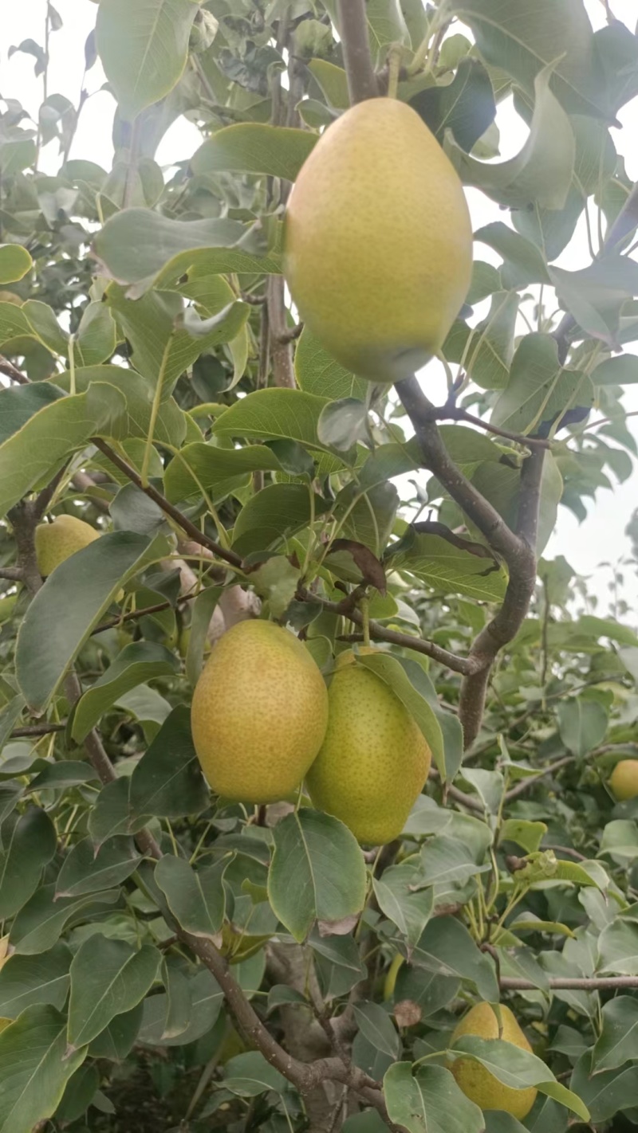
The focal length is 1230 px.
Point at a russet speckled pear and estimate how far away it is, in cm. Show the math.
Location: (377, 241)
Edges: (376, 99), (382, 380)
Size in the image = sqrt((382 - 376)^2 + (380 - 99)^2) = 281 px
Actual size ≈ 10.2 cm
Depth = focal length * actual size / size in the image = 1230 * 10.2 / 281 = 44.6 cm
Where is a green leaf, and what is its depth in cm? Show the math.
Location: (172, 247)
Edges: (93, 245), (277, 258)
Size in the image = sqrt((277 - 93)^2 + (258 - 245)^2) = 184 px
Actual size ≈ 6.9 cm
Depth = focal length * actual size / size in the image = 1230 * 6.9 / 184 = 46.1 cm
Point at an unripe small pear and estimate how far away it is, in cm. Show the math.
Location: (368, 756)
Edges: (352, 654), (376, 844)
Size in the image = sqrt((376 - 352)^2 + (844 - 654)^2) = 192 px
Actual size ≈ 9.2 cm
Depth = focal length * actual size / size in the image = 1230 * 9.2 / 192 = 58.9 cm
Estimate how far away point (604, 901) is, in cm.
82.7
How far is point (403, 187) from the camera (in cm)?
44.1
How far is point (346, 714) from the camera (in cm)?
59.2
